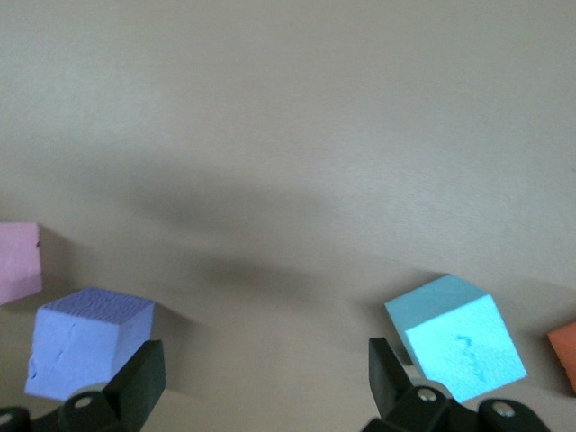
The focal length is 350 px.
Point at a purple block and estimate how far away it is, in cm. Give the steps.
Pixel: (21, 272)
Endpoints: (21, 223), (21, 297)
Size in the image = 297 - 223 = 74 px
Physical size: about 5.9 cm
Distance from the camera = focal length * physical size / size in the image = 350 * 5.9 / 74 = 27.9 cm
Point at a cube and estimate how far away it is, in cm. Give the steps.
Pixel: (448, 323)
Endpoints: (412, 359), (502, 318)
Size in the image = sqrt((502 - 412)^2 + (359 - 318)^2) = 99 px
Physical size: about 6.2 cm
Distance from the camera = focal length * physical size / size in the image = 350 * 6.2 / 99 = 21.9 cm
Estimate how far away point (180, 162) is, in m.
0.284
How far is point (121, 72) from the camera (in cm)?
28.2
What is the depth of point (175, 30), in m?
0.277
